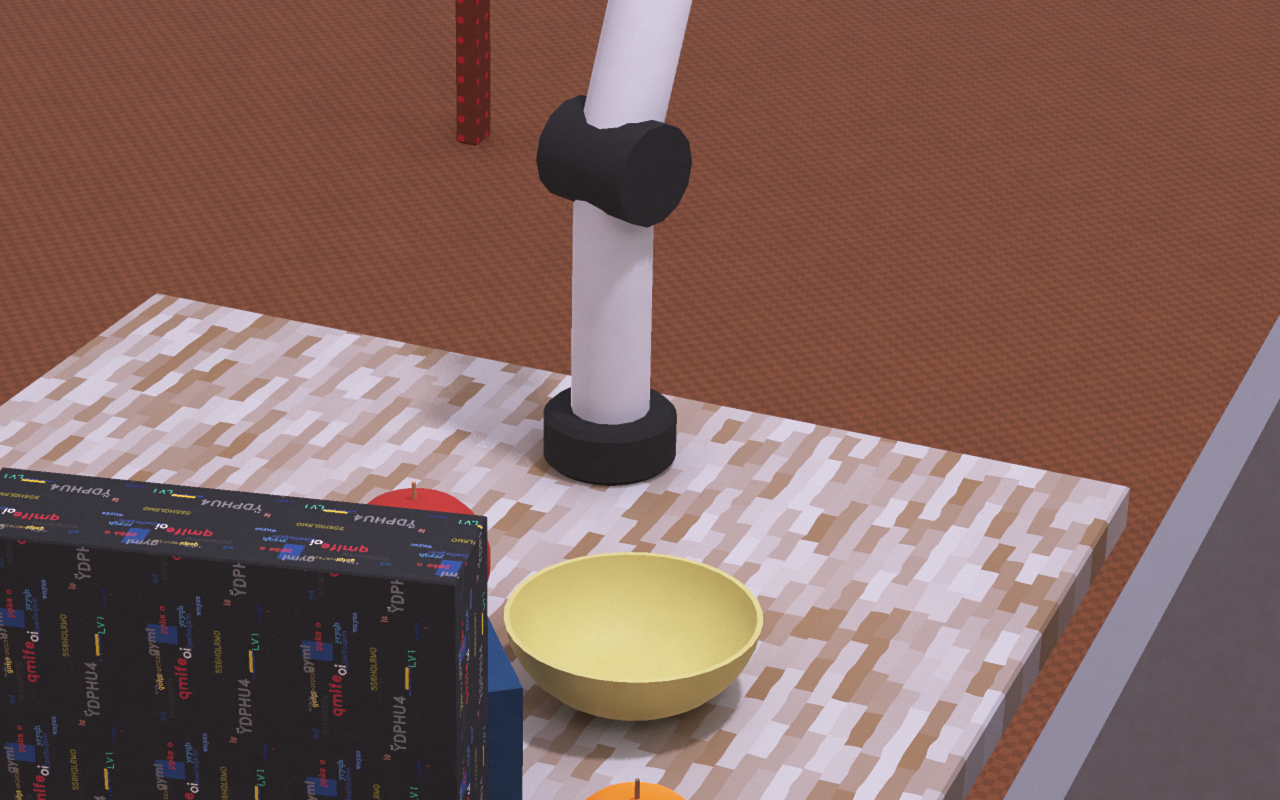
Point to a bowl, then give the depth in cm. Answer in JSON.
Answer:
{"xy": [633, 633], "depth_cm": 172.0}

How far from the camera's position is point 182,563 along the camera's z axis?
3.864ft

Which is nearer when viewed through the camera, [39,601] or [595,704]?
[39,601]

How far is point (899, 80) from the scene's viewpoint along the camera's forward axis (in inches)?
178.20

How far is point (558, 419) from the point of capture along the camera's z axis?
1897mm

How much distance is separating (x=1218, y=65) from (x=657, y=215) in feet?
9.595

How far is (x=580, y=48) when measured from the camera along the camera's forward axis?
4.624m

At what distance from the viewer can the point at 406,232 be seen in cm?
399.2

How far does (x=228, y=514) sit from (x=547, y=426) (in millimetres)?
704

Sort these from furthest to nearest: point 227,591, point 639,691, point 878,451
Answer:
point 878,451
point 639,691
point 227,591

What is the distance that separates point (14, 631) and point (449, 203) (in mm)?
2897

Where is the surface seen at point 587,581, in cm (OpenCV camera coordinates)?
(-2.9, 10.0, 172.2)

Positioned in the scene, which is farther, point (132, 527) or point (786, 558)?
point (786, 558)

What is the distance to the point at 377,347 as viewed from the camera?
206.6 cm

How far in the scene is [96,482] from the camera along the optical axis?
122.8cm

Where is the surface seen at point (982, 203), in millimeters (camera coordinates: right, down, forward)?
(450, -258, 4114)

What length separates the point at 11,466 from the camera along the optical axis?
1.904m

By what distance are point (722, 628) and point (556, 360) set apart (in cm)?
197.0
